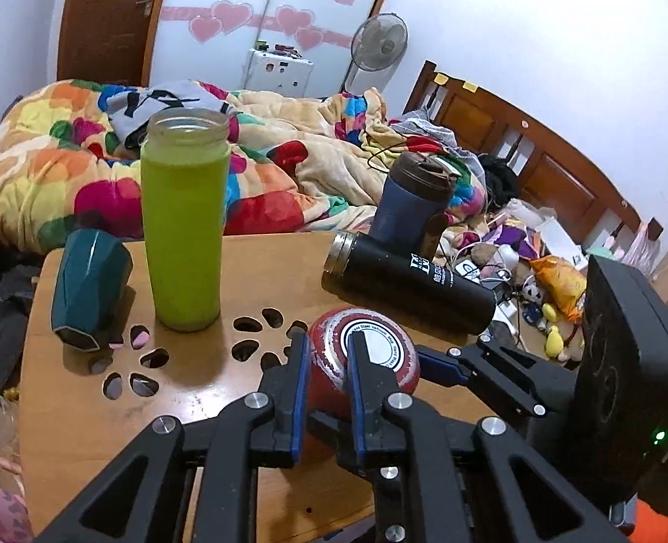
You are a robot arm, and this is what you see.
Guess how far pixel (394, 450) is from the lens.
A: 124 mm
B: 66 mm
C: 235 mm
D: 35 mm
B: 66 mm
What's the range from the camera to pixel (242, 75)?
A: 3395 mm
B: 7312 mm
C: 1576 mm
C: 1576 mm
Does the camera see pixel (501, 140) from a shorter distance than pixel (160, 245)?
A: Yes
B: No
B: No
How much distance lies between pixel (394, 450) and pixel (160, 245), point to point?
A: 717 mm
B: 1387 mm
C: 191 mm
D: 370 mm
C: 191 mm
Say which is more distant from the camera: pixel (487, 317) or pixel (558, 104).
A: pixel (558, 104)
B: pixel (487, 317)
A: pixel (558, 104)
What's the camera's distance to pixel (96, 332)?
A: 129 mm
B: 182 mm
B: 182 mm
